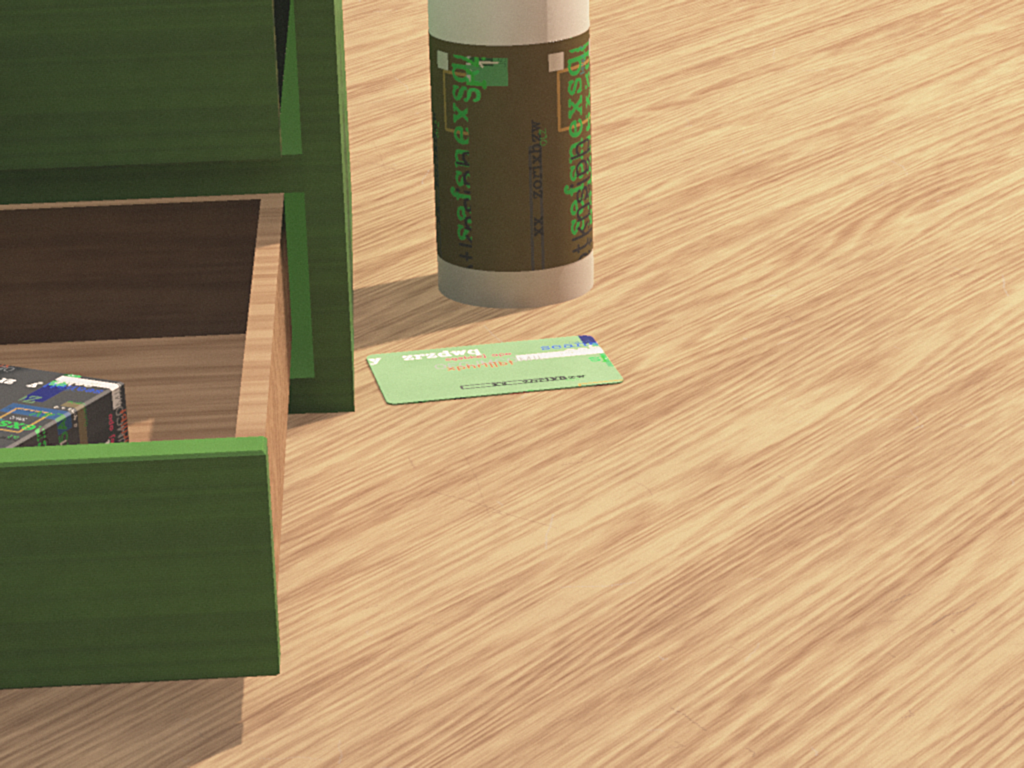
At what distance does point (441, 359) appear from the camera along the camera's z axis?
96.0cm

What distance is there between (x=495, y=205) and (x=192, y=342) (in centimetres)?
13.8

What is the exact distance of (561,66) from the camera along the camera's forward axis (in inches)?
39.01

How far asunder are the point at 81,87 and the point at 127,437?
120 mm

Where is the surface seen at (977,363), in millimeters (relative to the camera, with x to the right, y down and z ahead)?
(168, -7, 943)

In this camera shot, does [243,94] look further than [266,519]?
Yes

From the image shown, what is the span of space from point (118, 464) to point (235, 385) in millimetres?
232

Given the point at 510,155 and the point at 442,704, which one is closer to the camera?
the point at 442,704

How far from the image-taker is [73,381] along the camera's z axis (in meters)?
0.820

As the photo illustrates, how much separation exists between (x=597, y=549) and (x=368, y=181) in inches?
17.21

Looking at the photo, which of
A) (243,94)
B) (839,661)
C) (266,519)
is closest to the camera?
(266,519)

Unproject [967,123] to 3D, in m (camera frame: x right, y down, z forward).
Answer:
(0.222, -0.127, 1.268)

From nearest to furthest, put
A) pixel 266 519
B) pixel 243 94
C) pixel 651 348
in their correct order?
1. pixel 266 519
2. pixel 243 94
3. pixel 651 348

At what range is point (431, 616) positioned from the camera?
75.3 cm

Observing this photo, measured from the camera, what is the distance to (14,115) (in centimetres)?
85.9

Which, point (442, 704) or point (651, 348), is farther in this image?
point (651, 348)

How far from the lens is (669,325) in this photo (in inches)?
39.08

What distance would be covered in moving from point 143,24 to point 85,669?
256 millimetres

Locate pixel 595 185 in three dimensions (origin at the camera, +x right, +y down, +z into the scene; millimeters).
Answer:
(38, -90, 1181)

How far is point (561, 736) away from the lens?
2.235ft

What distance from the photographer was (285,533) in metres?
0.813

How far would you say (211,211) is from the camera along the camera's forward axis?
92.9cm

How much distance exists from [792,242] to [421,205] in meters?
0.173
